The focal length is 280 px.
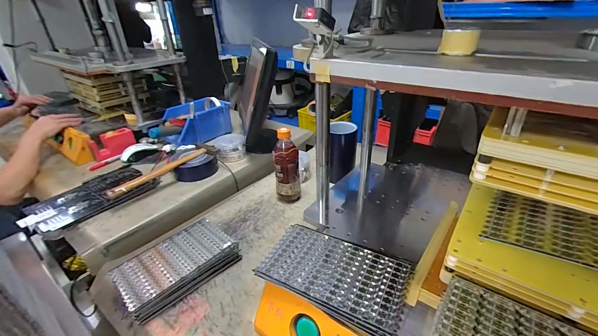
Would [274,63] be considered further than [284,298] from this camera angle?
Yes

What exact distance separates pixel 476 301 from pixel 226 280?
0.403m

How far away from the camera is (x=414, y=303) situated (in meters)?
0.383

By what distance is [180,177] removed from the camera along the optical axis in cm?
85.8

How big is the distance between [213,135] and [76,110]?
0.859m

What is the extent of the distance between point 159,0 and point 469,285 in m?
1.222

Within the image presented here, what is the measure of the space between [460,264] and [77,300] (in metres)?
0.899

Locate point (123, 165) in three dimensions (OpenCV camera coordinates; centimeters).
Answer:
(-59.8, -1.0, 96.7)

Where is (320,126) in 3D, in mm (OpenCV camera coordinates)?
(35, -70, 477)

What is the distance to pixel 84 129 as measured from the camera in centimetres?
124.9

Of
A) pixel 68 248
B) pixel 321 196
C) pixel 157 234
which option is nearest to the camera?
pixel 321 196

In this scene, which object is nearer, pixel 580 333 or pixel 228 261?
pixel 580 333

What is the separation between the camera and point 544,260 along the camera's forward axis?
0.325 meters

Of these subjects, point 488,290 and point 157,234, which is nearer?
point 488,290

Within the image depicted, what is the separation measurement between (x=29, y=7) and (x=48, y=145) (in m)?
0.761

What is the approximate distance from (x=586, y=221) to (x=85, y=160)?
4.232ft

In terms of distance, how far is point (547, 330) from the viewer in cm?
27.8

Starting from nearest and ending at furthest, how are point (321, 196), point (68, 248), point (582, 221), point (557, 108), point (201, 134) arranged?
point (557, 108)
point (582, 221)
point (321, 196)
point (68, 248)
point (201, 134)

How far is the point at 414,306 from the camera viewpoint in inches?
14.93

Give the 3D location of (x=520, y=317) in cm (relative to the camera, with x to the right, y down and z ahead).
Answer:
(22.6, 15.3, 29.0)

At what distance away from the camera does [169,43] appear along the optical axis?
1111 millimetres

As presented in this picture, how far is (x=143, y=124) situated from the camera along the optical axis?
1.096 m

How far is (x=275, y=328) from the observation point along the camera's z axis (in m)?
0.411
